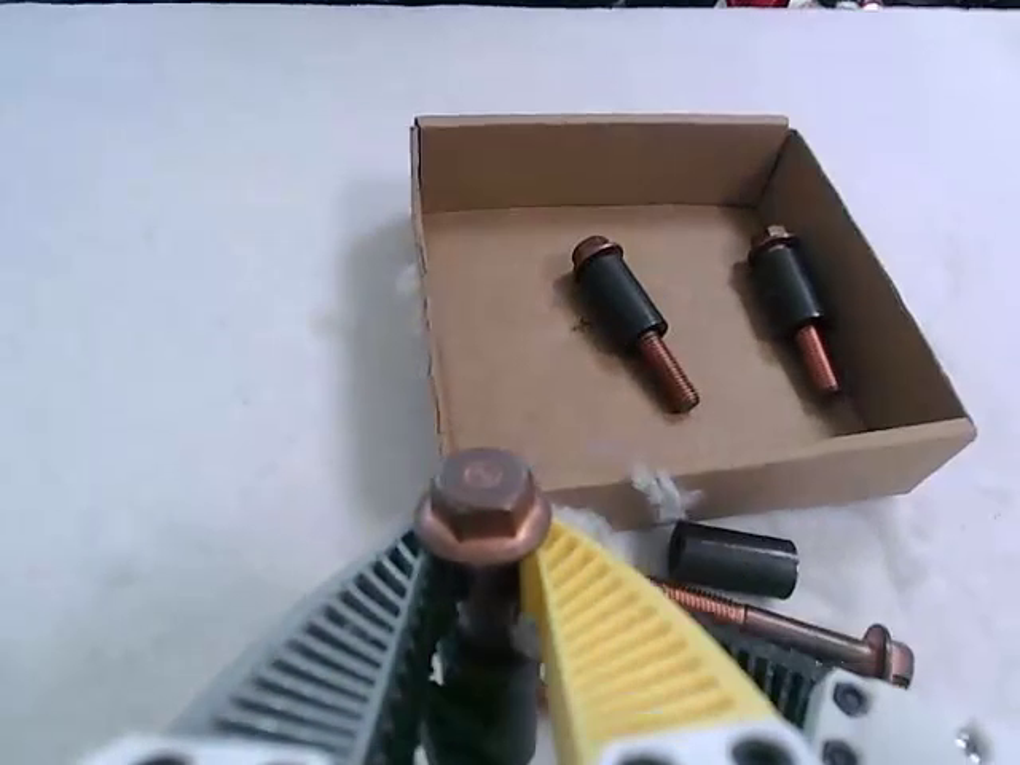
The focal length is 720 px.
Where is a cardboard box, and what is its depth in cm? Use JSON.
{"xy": [512, 190], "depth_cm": 29.8}
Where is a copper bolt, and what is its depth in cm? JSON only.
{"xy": [877, 654], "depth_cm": 19.7}
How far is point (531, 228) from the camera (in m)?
0.30
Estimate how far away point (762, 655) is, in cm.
14.8
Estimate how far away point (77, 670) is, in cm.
18.8
